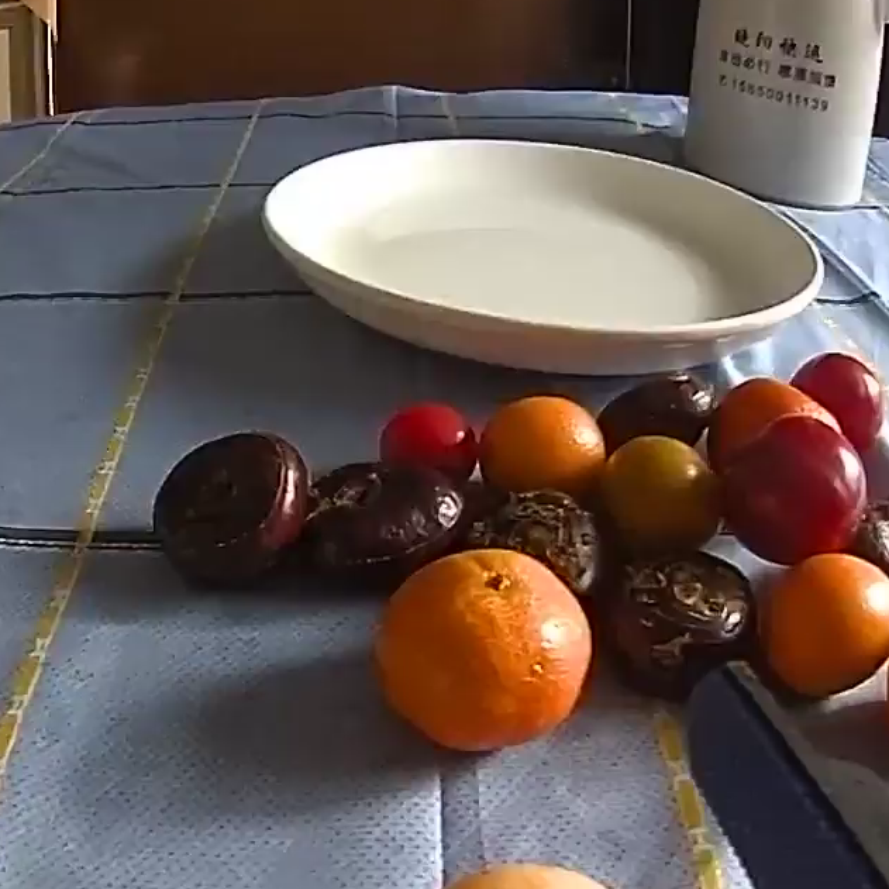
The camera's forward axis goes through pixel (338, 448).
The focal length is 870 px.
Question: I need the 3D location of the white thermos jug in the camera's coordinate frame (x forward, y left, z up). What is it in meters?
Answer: (0.446, -0.298, 0.277)

